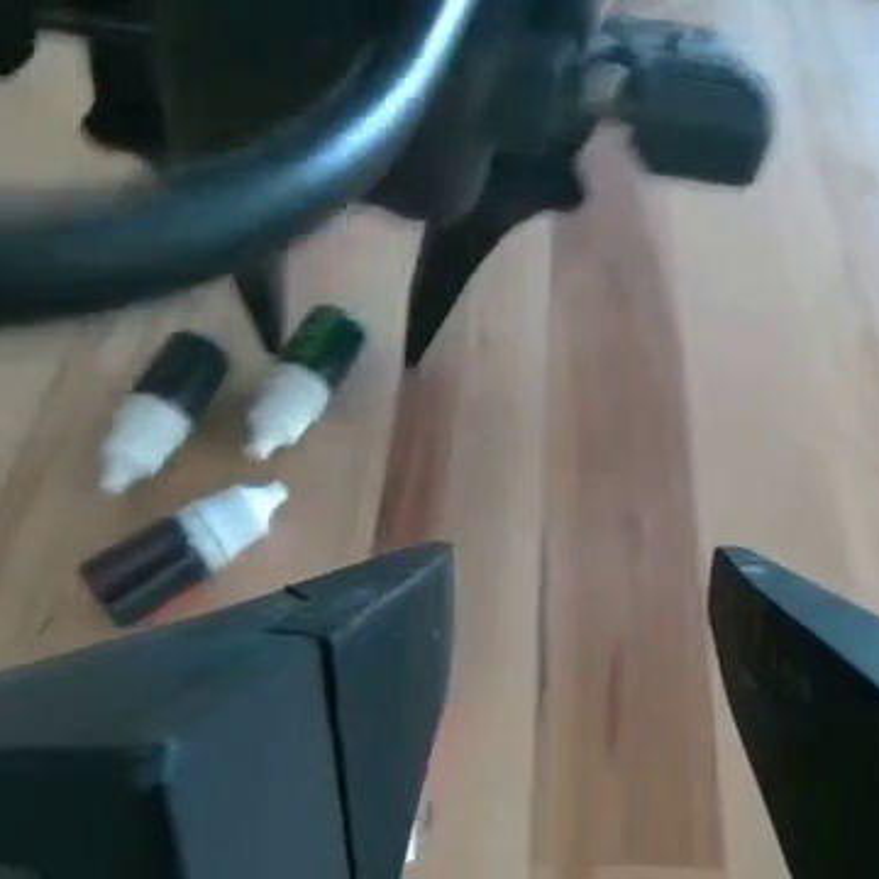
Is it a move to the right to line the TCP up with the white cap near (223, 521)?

No

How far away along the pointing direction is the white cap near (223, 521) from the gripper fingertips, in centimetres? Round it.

The axial distance from the jaws to the white cap near (223, 521) is 8 cm.

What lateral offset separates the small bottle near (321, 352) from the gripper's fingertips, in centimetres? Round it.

Measured sideways from the fingers, the position of the small bottle near (321, 352) is 7 cm to the left.

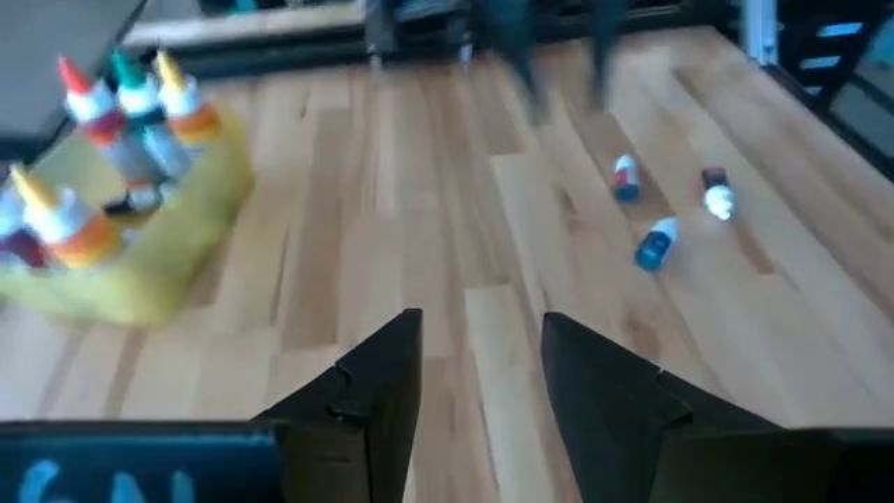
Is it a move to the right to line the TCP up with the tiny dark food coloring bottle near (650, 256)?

Yes

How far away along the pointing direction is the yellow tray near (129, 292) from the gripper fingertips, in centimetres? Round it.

The axial distance from the jaws to the yellow tray is 16 cm.

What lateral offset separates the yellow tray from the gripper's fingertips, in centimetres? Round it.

Measured sideways from the fingers, the position of the yellow tray is 22 cm to the left.

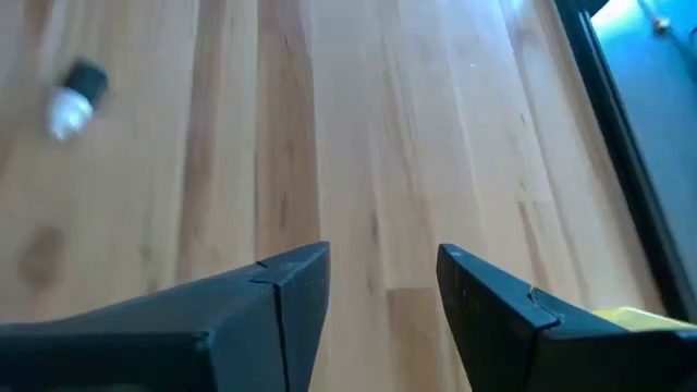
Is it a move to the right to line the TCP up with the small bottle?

No

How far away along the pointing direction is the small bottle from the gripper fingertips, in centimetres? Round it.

The axial distance from the jaws to the small bottle is 12 cm.

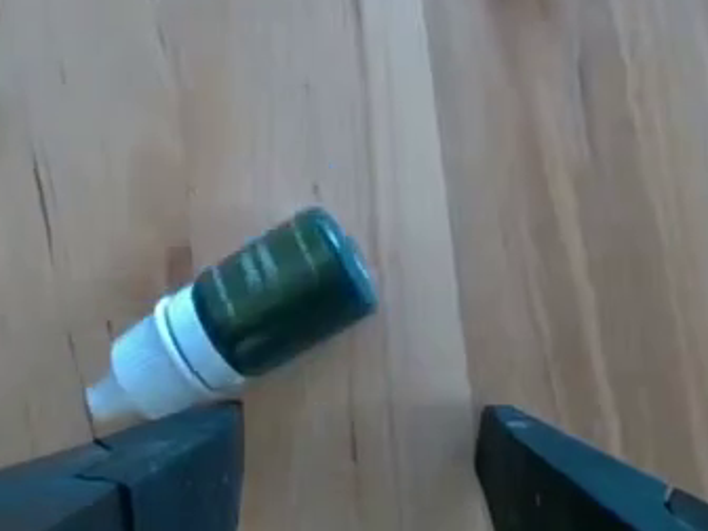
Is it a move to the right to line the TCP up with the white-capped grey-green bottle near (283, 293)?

No

